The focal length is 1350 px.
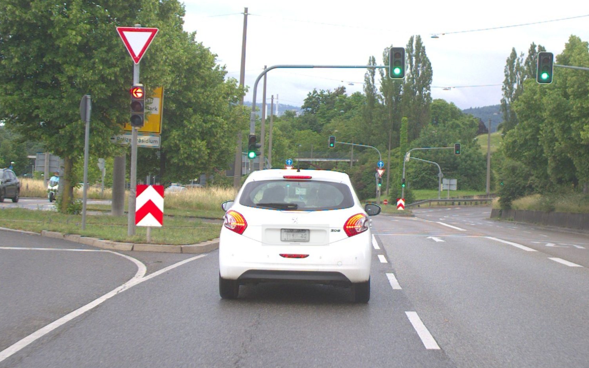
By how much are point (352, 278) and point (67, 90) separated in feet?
84.7

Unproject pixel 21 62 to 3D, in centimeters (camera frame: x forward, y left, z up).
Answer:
(3751, 758, 336)

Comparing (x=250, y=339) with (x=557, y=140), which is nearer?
(x=250, y=339)

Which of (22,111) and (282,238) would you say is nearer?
(282,238)

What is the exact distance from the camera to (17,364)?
10125 millimetres

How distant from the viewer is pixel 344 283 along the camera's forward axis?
1392cm

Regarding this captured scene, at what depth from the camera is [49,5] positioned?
36.7m

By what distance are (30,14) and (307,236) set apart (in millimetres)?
24504

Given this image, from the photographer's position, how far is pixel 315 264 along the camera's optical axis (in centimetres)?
1381

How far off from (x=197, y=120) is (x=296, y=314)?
41460 mm

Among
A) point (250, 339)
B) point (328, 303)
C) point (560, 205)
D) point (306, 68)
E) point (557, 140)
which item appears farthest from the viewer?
point (560, 205)

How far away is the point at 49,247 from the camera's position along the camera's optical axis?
2418cm

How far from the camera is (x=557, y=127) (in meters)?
73.0

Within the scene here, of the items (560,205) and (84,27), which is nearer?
(84,27)

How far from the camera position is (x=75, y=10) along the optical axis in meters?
37.5

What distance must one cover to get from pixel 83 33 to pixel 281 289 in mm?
23306

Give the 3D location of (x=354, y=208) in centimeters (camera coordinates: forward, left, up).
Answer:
(1400, -62, -26)

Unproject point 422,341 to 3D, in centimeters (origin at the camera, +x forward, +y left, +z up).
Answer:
(1186, -112, -137)

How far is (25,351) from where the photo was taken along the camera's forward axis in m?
10.7

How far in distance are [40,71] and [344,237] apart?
25305mm

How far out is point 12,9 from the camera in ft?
125

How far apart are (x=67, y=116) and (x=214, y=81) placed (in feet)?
63.9

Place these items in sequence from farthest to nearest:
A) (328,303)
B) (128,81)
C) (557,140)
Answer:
(557,140), (128,81), (328,303)
